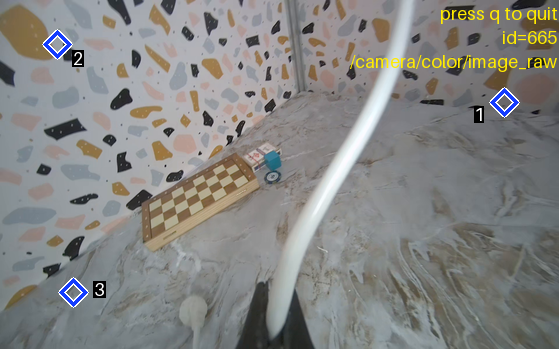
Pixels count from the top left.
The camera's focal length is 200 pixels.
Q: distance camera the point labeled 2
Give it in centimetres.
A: 31.9
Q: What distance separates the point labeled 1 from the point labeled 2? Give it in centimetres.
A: 91.2
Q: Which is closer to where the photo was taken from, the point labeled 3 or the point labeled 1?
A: point labeled 3
